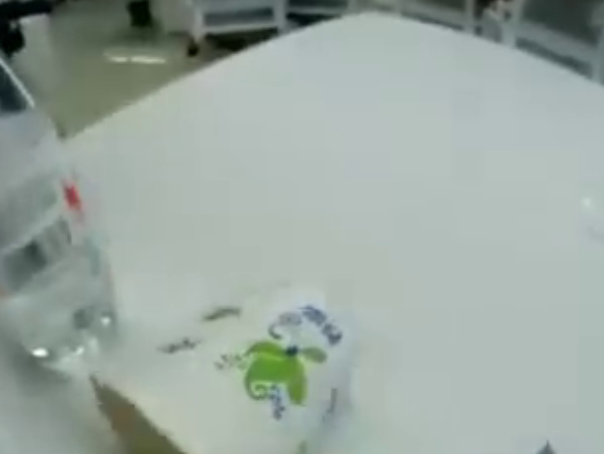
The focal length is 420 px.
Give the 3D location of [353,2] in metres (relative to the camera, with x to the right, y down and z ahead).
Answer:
(0.388, -1.539, 2.572)

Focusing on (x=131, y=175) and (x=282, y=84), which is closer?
(x=131, y=175)

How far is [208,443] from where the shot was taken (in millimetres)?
90

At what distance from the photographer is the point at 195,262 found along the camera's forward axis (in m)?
0.231

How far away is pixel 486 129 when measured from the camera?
38.9 cm

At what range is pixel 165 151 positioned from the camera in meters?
0.331

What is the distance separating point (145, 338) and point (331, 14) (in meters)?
2.837

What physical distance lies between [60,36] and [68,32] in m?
0.085

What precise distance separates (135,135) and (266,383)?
0.315m

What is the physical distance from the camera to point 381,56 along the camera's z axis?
561 millimetres

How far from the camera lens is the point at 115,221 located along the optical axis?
0.854ft

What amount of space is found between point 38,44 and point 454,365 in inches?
71.10

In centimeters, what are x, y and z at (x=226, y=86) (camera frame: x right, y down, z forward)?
(-7.9, -16.0, 44.8)

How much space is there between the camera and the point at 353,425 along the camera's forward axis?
0.160m

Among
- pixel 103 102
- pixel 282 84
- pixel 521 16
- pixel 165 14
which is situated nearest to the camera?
pixel 282 84

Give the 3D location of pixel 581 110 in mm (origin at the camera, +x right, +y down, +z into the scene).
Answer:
(411, -188, 501)

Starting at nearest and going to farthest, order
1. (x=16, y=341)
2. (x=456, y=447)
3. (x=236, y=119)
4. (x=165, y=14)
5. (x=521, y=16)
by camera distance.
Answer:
(x=456, y=447)
(x=16, y=341)
(x=236, y=119)
(x=521, y=16)
(x=165, y=14)

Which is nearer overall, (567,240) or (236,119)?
(567,240)

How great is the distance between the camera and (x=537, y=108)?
0.466 meters

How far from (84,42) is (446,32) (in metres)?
3.790

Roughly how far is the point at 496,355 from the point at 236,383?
144 millimetres

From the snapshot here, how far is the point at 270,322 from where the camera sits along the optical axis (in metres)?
0.126
